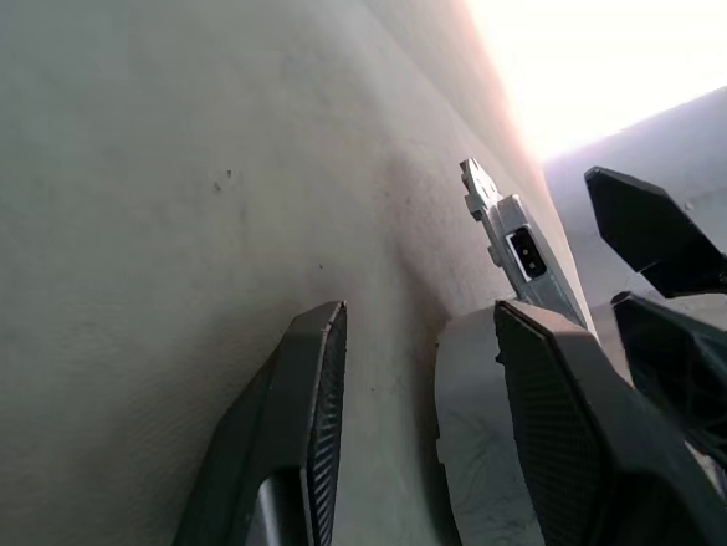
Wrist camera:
How far are the surface at (111,65) and the surface at (64,284) from each other (cm)? Round it. Tell me briefly. ~4 cm
What's the z-distance of the surface at (111,65) from the camera (cm)? Round it. Tell me briefly. Roughly 9 cm.
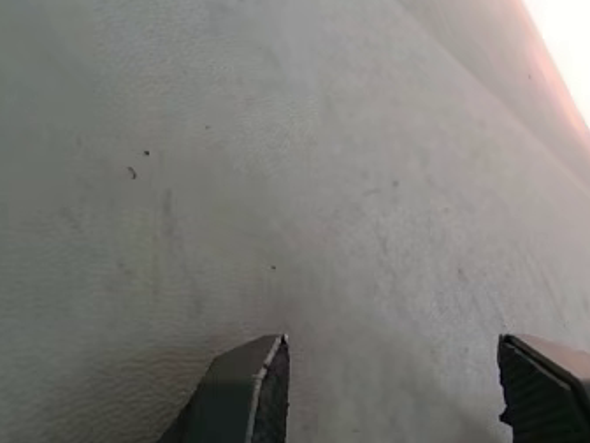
How far are the surface at (381,266) and the surface at (494,169) from each other (cm)? Round it. Tell me briefly. ~13 cm
What's the z-distance of the surface at (81,357) from the camera (cm)? Round it. Tell me briefly. Roughly 8 cm.
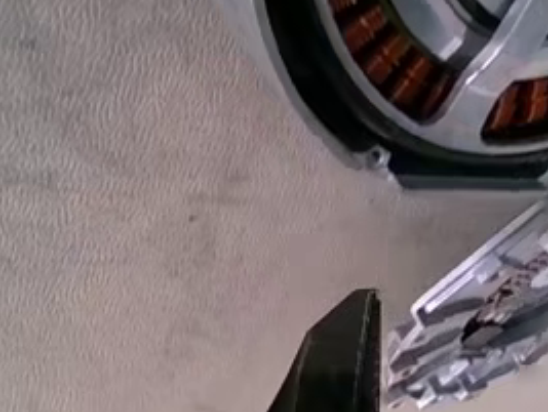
How far are the surface at (503,320) and the surface at (163,238) from each other (cm)? Round it. Tell me briefly. ~8 cm
What's the z-distance of the surface at (159,201) from the camera (cm)? Round it. Tell me briefly. Roughly 13 cm.
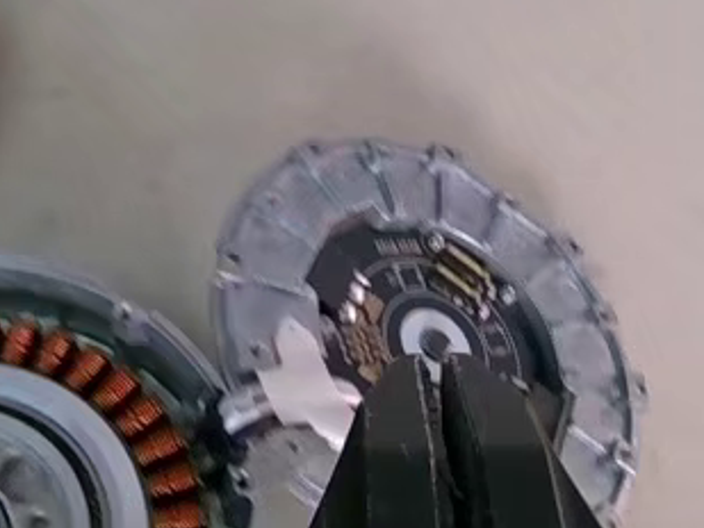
How far are the surface at (516,344) and the surface at (518,510) from each other (cm)? Round it. Tell me briefly. ~11 cm
What's the z-distance of the surface at (267,283) from the camera (cm)? Round it. Tell me briefly. Roughly 15 cm.
